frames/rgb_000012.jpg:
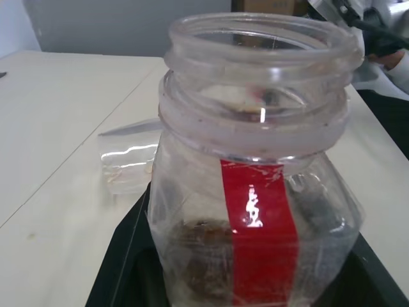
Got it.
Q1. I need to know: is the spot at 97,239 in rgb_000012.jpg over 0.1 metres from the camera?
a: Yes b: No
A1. a

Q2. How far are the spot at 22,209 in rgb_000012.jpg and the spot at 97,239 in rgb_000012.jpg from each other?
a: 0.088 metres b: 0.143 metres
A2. a

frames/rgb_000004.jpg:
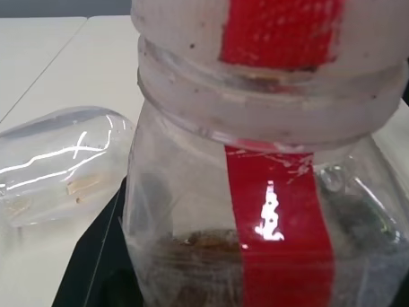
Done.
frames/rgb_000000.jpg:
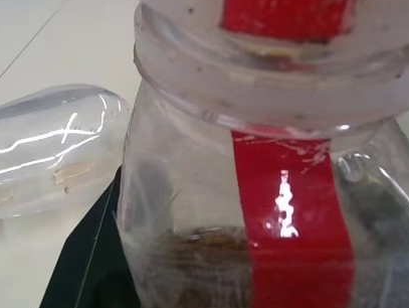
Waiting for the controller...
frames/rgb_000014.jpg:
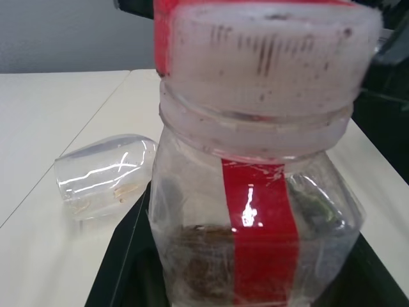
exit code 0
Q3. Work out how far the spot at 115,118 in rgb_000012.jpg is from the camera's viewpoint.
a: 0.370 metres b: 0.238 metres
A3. a

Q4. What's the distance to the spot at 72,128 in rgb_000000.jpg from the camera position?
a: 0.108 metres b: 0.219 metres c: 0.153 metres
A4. b

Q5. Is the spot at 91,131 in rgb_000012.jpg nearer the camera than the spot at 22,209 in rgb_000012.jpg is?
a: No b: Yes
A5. a

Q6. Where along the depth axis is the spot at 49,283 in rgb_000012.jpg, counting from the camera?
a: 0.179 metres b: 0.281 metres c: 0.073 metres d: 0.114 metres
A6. a

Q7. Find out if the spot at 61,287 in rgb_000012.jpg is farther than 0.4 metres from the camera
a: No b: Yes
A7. a

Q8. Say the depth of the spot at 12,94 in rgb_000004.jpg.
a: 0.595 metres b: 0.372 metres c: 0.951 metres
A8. b

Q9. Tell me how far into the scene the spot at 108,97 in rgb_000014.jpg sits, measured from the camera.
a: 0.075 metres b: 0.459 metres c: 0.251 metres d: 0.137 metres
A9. b

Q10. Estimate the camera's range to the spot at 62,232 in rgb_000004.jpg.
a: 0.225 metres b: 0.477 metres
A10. a

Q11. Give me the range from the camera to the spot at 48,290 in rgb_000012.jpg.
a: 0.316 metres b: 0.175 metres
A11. b

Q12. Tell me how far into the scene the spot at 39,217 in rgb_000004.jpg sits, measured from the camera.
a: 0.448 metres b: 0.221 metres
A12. b

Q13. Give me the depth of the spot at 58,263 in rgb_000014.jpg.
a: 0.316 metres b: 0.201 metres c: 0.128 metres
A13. b

